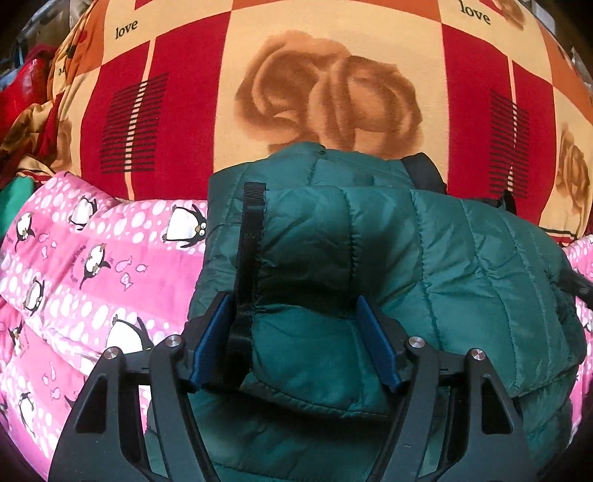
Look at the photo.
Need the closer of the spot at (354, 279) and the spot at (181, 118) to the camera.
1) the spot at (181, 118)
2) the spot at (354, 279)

2)

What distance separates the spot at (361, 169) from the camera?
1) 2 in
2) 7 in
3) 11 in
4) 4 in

2)

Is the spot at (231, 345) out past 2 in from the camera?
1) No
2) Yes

2)

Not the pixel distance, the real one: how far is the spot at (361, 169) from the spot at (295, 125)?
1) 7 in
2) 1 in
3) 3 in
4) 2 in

3)

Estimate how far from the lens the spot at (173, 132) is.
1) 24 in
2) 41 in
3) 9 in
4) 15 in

3)

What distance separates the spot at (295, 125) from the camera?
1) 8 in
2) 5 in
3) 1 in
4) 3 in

1)

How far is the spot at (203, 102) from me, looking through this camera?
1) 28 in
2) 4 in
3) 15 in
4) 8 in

4)

